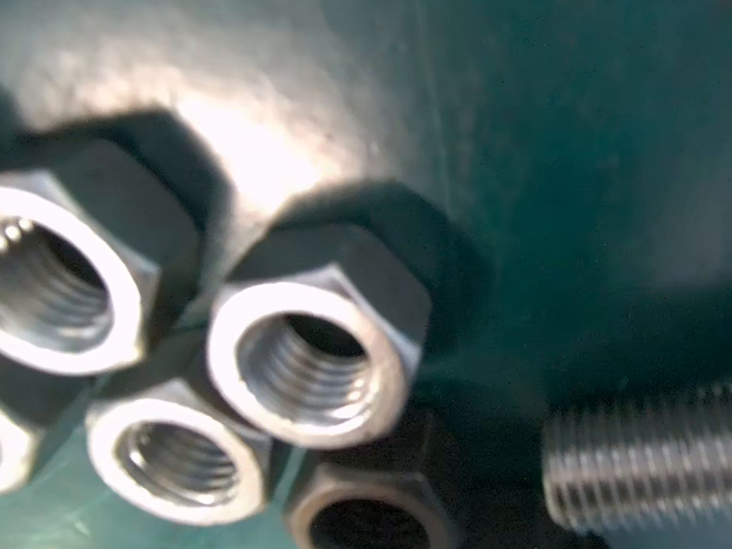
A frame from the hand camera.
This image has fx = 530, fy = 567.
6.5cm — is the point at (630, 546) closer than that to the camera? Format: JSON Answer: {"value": false}
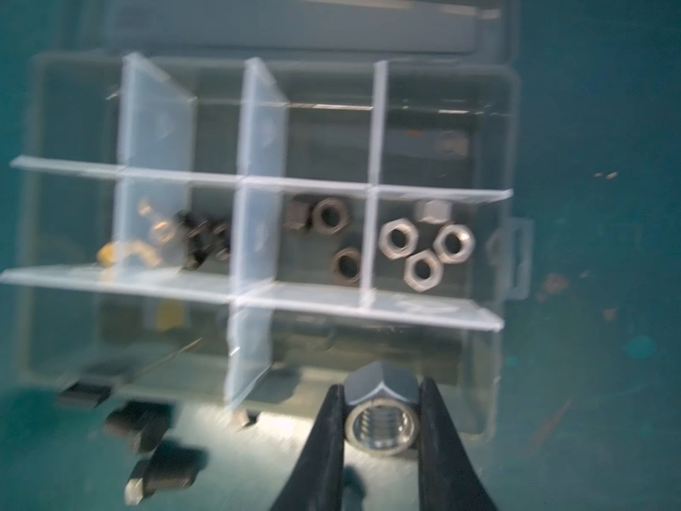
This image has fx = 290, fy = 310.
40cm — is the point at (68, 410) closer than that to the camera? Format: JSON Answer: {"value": true}
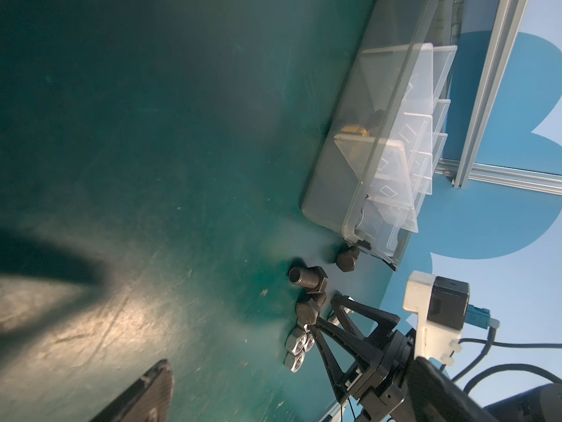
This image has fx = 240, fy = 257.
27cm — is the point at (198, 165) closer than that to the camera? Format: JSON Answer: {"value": true}
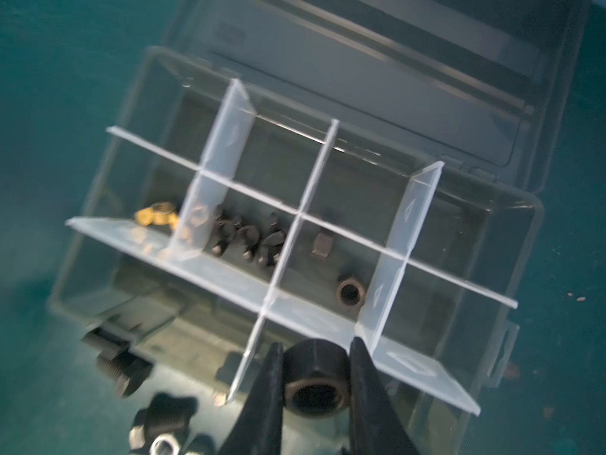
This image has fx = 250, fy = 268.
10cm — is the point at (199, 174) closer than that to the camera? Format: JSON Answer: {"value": false}
